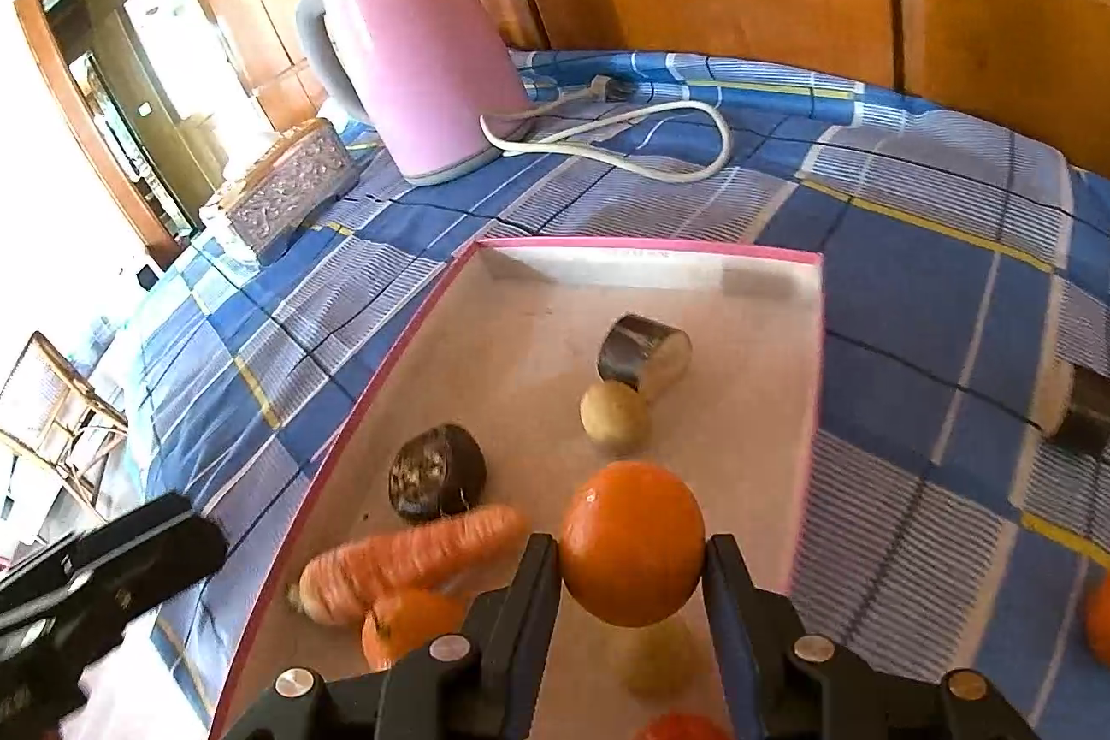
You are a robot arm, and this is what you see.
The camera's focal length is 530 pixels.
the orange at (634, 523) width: 3.2 centimetres
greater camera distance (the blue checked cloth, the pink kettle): the pink kettle
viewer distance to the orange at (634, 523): 11.0 centimetres
